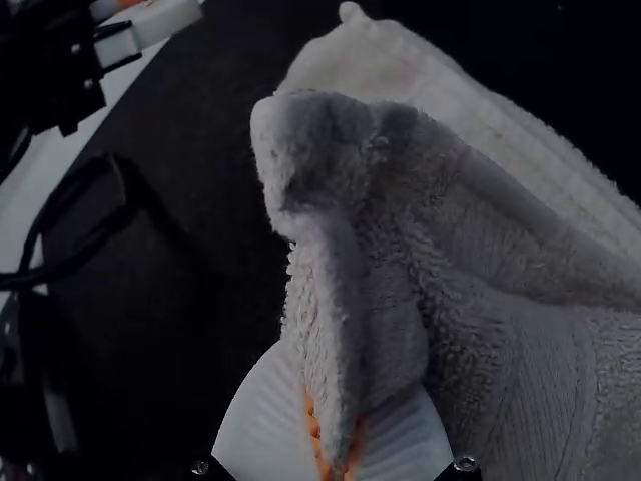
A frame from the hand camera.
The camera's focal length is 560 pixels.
- How much further from the lens than the surface at (335, 41) is the surface at (219, 198) in m? Number only.
= 0.050
- What's the distance to the surface at (84, 218) from the camera position in m? Number only.
= 0.440
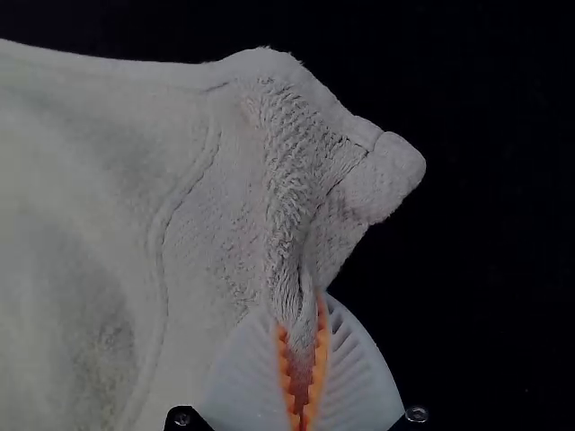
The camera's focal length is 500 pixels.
- What's the distance to the surface at (74, 15) from the camera position in m? Number only.
= 0.246
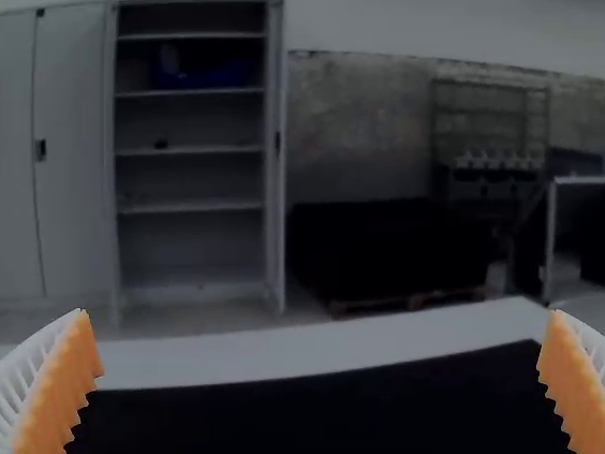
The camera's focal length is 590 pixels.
- What's the distance to the surface at (97, 112) from the camera position in m? Number only.
= 3.225
